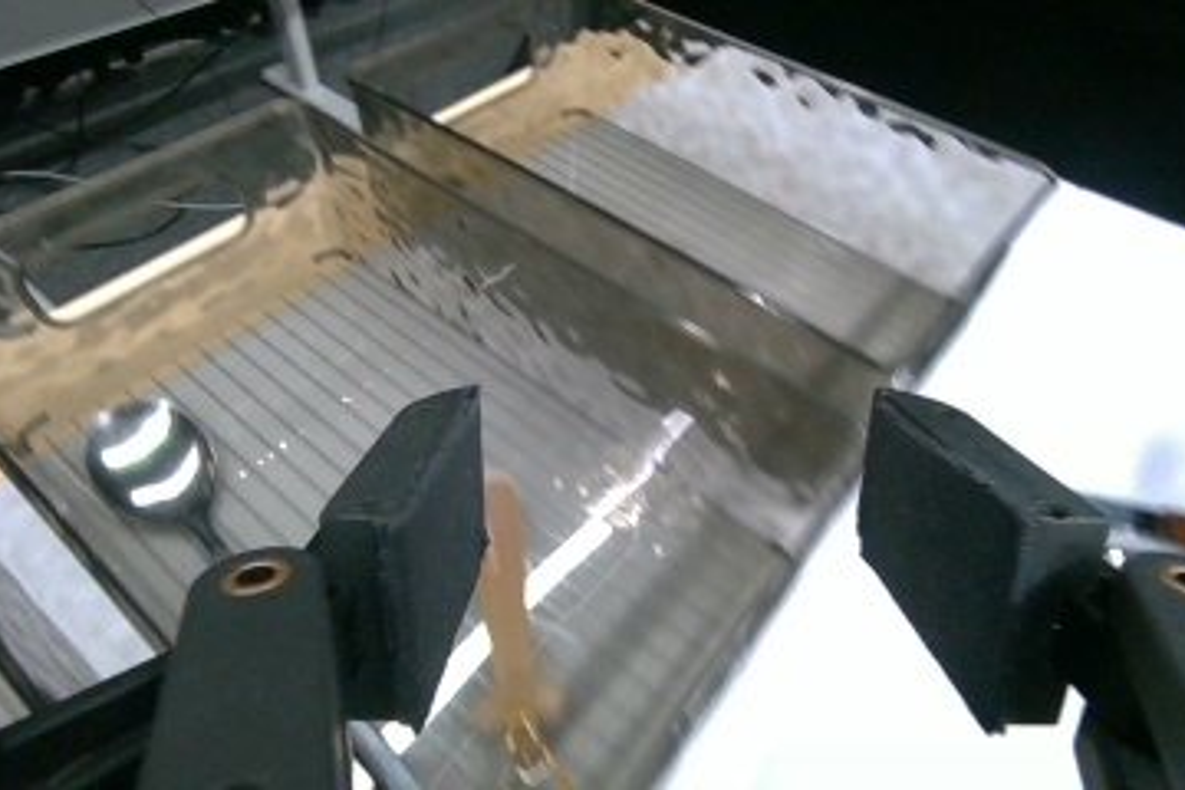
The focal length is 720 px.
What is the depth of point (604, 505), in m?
0.262
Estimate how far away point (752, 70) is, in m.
0.344
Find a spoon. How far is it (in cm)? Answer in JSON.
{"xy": [149, 452], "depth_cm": 24.2}
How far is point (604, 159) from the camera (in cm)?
39.9
